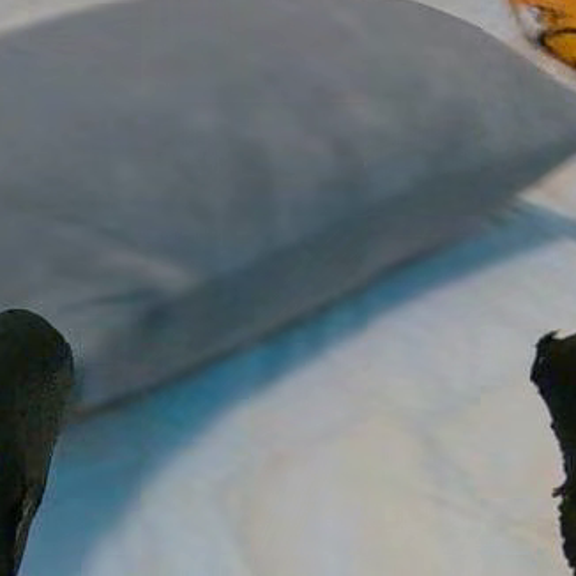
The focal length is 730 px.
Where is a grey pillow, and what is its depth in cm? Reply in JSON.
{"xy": [200, 142], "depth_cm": 28.2}
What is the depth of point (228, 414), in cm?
35.3
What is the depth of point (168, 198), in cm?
26.9
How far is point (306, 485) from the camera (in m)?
0.324
